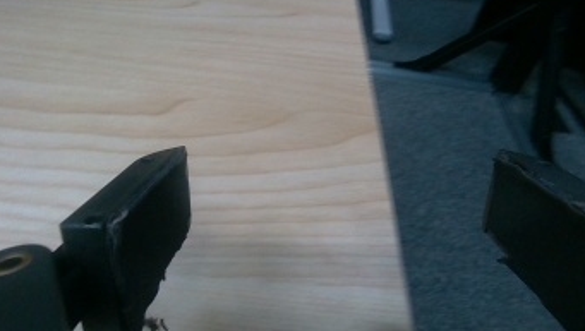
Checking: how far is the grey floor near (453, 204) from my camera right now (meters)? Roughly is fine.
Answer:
Roughly 0.91 m from the viewpoint.
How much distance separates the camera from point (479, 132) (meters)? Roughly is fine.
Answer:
The camera is 1.10 m from point (479, 132).
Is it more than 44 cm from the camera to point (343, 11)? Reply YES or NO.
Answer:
NO
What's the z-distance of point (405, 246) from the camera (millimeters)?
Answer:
Maybe 814 mm.
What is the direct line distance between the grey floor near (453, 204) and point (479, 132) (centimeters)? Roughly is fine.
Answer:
I get 32 cm.
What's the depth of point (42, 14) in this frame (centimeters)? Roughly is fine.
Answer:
21 cm.
